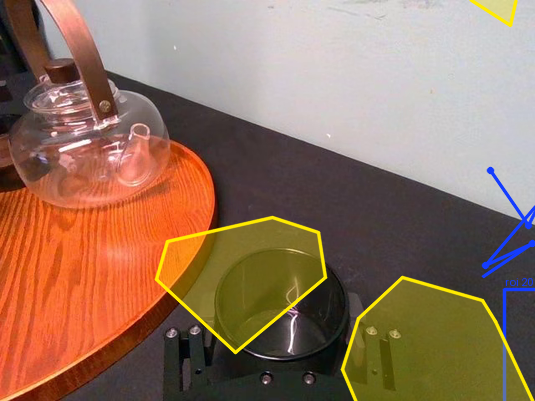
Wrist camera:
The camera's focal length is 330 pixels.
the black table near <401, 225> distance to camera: 29.7 cm
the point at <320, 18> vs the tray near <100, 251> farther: the point at <320, 18>
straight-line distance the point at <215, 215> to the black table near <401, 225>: 16.9 cm
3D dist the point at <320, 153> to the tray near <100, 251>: 26.3 cm
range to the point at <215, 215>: 30.1 cm
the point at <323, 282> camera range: 19.1 cm
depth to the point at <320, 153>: 40.4 cm
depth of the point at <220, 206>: 33.0 cm
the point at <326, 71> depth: 36.7 cm
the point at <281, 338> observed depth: 20.0 cm
